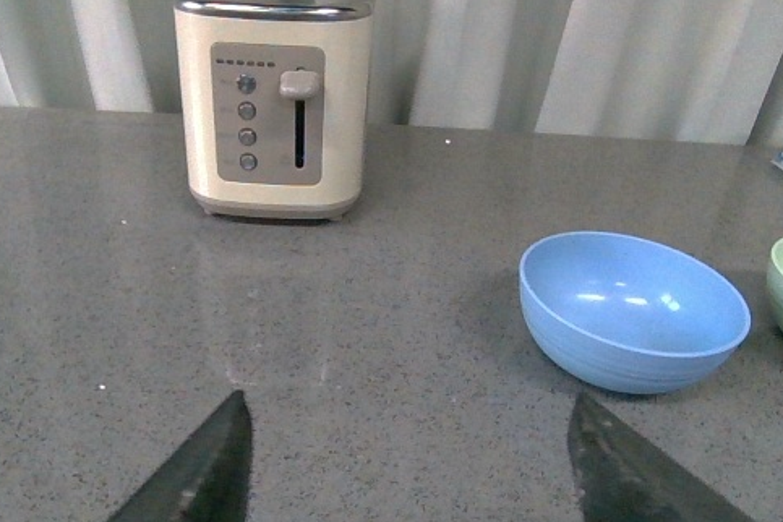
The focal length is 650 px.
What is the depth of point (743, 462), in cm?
34.3
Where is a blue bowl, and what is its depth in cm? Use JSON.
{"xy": [624, 310], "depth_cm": 44.0}
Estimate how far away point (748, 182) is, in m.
0.681
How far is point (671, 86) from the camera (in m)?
0.758
